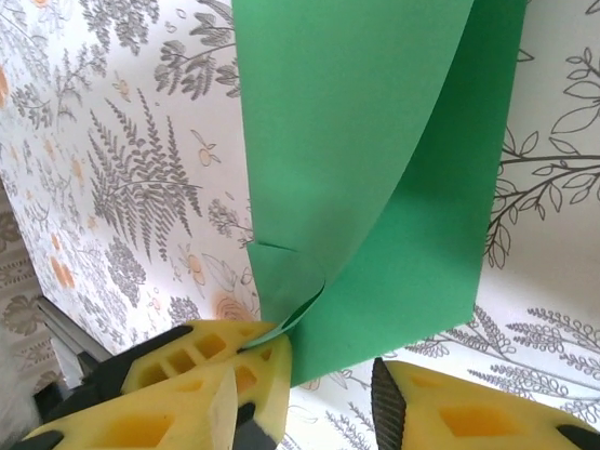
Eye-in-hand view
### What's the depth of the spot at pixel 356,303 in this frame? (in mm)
144

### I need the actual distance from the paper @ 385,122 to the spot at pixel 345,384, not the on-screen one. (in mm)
107

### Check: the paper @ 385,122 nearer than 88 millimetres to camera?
No.

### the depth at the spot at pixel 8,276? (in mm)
650

